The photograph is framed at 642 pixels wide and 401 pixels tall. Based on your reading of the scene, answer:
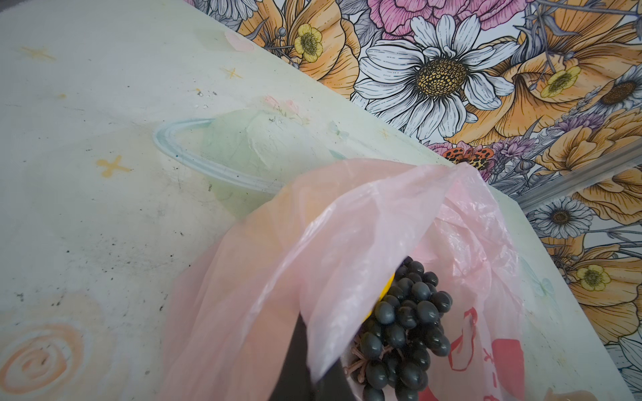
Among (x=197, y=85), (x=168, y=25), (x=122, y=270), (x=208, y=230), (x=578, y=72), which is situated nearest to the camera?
(x=122, y=270)

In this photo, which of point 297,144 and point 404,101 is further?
point 404,101

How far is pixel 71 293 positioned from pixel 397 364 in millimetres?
248

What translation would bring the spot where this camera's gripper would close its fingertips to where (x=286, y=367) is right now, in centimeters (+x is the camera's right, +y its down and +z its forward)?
(-0.7, -0.2, -2.6)

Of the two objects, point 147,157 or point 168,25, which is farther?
point 168,25

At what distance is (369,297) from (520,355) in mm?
252

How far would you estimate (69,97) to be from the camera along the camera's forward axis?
0.209 meters

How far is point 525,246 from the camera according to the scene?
0.579 meters

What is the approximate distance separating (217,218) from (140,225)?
0.059 metres

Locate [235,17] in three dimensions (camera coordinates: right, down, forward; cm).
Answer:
(-14.7, -31.0, 42.6)

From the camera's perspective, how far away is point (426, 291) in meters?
0.234

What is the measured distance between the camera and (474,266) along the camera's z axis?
28.6 cm

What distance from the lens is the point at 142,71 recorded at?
26.5 cm

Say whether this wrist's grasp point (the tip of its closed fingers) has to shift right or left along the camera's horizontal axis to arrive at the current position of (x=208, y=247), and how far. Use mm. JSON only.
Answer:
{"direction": "left", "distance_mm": 93}

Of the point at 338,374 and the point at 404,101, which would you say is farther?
the point at 404,101

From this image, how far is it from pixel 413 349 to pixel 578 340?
539mm

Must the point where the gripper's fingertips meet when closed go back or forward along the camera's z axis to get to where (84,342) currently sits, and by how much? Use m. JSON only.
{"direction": "forward", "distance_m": 0.045}

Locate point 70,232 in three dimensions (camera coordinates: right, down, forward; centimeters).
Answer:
(-17.4, 2.7, 16.1)

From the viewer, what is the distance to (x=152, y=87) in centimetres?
26.2

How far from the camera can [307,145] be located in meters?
0.348

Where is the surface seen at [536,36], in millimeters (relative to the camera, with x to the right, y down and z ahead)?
(423, -277, 426)

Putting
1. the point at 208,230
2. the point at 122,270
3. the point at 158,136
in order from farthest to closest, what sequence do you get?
the point at 158,136 → the point at 208,230 → the point at 122,270

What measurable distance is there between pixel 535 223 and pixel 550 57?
20.26 inches

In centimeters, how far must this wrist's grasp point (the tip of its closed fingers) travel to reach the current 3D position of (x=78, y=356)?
15.1

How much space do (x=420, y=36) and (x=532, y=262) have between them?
0.556 metres

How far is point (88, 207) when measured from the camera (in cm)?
17.4

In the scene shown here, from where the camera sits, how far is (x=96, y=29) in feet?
0.864
